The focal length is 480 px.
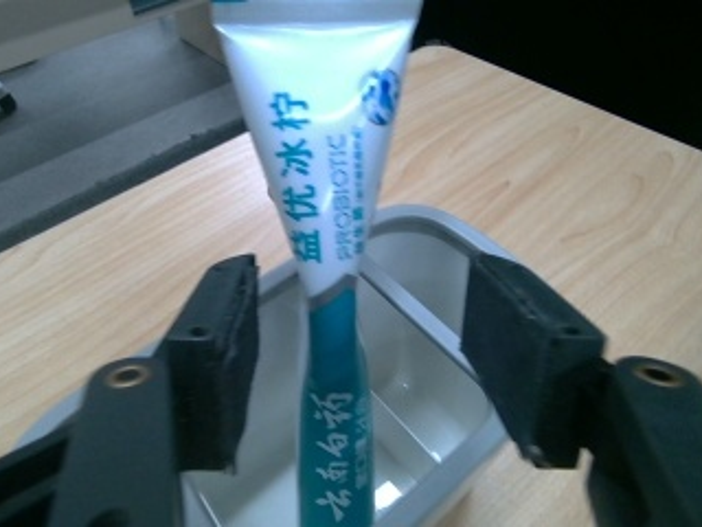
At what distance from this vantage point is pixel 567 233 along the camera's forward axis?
0.321 meters

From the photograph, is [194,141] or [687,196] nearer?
[687,196]

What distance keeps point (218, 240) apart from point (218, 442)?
0.249m

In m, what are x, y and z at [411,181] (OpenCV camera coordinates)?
(0.043, -0.060, 0.353)

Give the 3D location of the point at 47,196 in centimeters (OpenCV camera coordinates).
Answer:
(-80.3, -17.7, 118.5)

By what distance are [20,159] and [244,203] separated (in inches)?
51.97

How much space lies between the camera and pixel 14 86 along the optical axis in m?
1.538

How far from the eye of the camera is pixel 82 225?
0.313 metres

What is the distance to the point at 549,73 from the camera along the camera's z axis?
1.257 m

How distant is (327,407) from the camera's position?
107mm

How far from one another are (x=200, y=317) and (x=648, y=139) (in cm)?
42.3

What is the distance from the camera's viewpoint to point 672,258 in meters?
0.310

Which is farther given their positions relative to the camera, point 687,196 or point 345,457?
point 687,196

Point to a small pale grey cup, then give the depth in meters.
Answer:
[431,225], 0.166 meters

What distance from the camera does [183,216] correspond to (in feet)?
1.056

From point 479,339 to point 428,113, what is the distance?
0.353m

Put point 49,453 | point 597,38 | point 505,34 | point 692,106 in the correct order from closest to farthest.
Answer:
point 49,453
point 692,106
point 597,38
point 505,34

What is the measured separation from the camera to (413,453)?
8.01 inches
